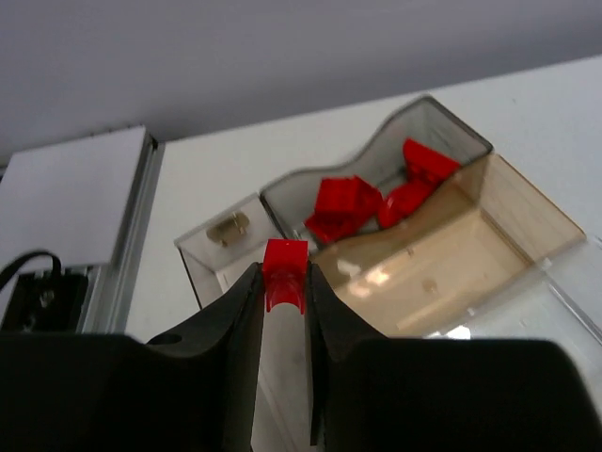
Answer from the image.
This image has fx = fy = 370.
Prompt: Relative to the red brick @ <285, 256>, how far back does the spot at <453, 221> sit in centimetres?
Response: The difference in camera distance, the spot at <453, 221> minus the red brick @ <285, 256>, is 15.9 centimeters.

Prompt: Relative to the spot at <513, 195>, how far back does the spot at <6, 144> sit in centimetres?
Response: The difference in camera distance, the spot at <6, 144> minus the spot at <513, 195>, is 26.4 centimeters.

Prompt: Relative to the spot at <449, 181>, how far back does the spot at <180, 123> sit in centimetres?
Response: The difference in camera distance, the spot at <180, 123> minus the spot at <449, 181>, is 22.3 centimeters.

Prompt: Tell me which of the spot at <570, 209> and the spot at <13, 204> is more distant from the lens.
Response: Of the pair the spot at <570, 209> and the spot at <13, 204>, the one farther out is the spot at <13, 204>.

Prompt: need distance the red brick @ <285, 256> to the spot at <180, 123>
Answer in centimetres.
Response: A straight line from the red brick @ <285, 256> to the spot at <180, 123> would be 39.5 centimeters long.

